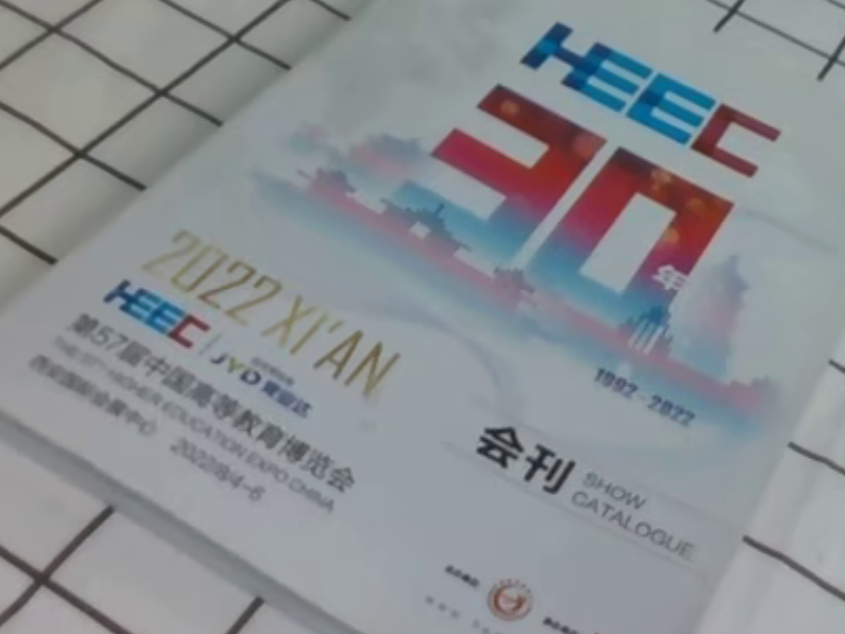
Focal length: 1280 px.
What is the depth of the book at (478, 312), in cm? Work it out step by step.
Actual span ≈ 21.1 cm
Endpoints: (175, 164), (779, 459)
Span in the image = √((779 - 175)² + (459 - 164)²) = 672 px
Depth = focal length × actual span / span in the image = 1280 × 21.1 / 672 = 40.2 cm
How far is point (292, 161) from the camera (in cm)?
42.4
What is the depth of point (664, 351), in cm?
40.3
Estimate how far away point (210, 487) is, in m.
0.343
